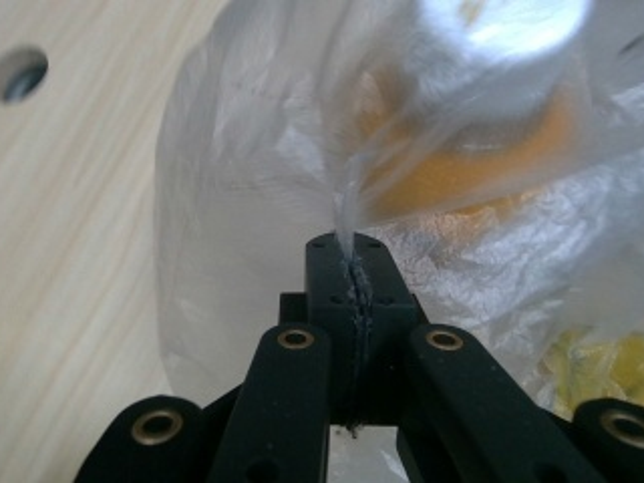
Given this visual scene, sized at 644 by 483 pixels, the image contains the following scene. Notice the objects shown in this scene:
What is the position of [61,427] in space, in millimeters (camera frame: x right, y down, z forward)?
(-137, 98, 223)

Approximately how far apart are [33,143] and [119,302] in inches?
5.30

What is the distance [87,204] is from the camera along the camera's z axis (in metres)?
0.264

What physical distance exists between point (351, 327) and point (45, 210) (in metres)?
0.258

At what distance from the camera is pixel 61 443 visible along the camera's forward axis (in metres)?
0.220

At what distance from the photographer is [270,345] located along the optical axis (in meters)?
0.072

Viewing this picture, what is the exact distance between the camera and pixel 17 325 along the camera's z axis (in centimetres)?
24.3

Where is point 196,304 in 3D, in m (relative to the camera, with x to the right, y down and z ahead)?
(-0.069, 0.035, 0.238)

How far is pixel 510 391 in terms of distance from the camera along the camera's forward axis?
0.206ft

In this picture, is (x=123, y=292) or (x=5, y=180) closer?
(x=123, y=292)

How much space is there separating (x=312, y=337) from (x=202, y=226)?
0.187 m

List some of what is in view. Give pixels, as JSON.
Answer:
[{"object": "film", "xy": [347, 216]}]

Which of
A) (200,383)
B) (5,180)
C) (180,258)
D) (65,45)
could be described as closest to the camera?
(200,383)

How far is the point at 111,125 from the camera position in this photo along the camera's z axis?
11.10 inches

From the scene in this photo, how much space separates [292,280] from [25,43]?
0.279 metres

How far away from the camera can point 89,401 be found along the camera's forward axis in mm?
226

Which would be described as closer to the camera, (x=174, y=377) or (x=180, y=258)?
(x=174, y=377)

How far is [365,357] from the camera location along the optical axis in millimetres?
84
